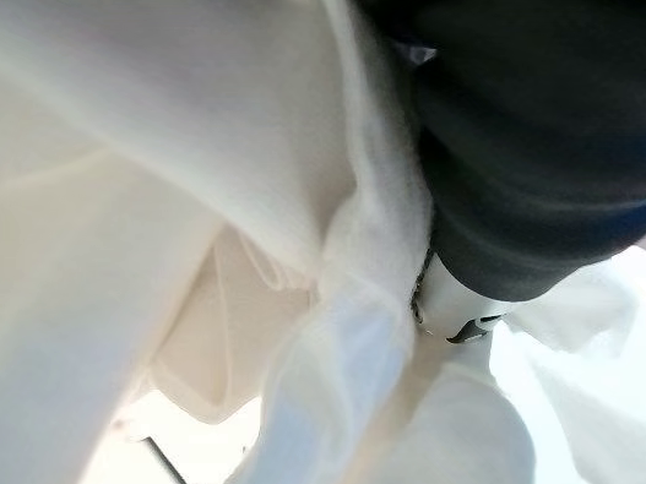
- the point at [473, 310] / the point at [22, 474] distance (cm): 12
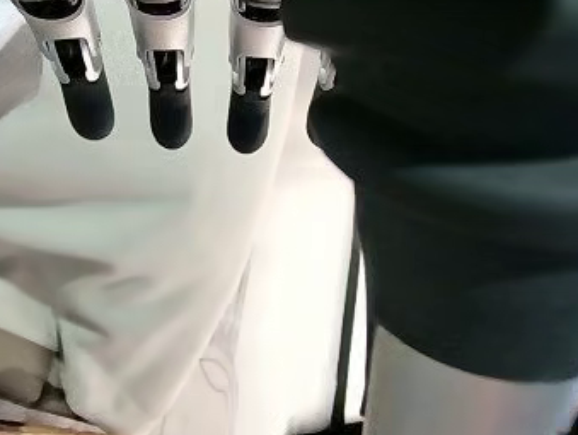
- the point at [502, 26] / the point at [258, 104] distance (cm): 12
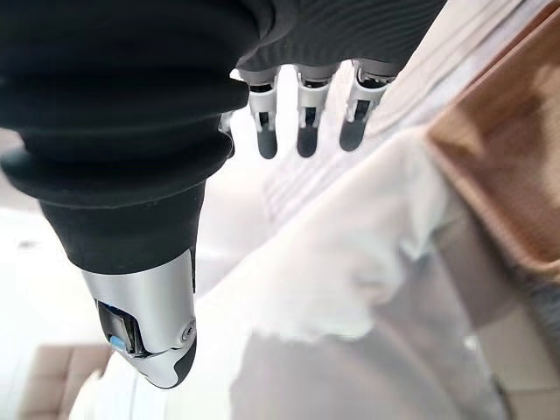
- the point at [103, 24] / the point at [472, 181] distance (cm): 56
